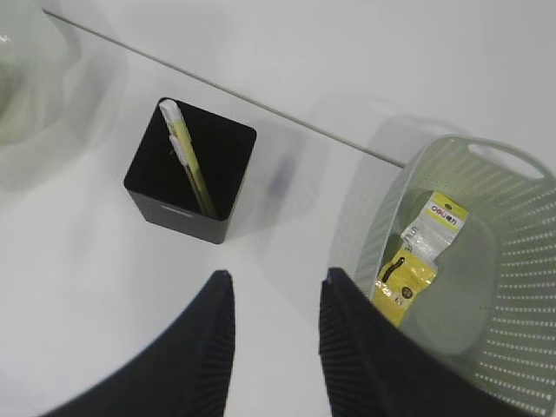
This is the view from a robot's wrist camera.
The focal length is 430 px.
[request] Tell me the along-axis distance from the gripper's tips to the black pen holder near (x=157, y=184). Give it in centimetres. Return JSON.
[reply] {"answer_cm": 20.0}
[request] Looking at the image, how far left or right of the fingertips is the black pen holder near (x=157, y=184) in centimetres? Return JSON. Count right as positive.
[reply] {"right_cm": -8.6}
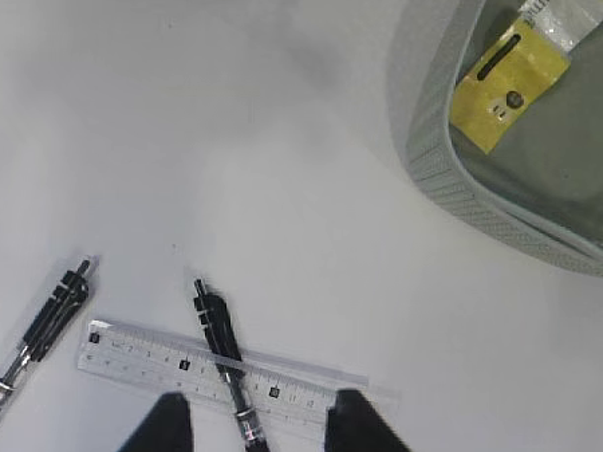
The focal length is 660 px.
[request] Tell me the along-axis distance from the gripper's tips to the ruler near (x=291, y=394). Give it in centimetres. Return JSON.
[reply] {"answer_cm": 19.8}
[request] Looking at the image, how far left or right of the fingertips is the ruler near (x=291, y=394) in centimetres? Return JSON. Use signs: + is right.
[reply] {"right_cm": 2.2}
